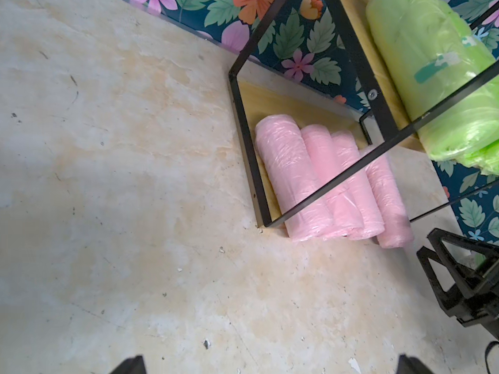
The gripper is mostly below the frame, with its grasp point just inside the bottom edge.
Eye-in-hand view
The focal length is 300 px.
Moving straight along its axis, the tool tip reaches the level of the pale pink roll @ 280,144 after 26.3 cm.
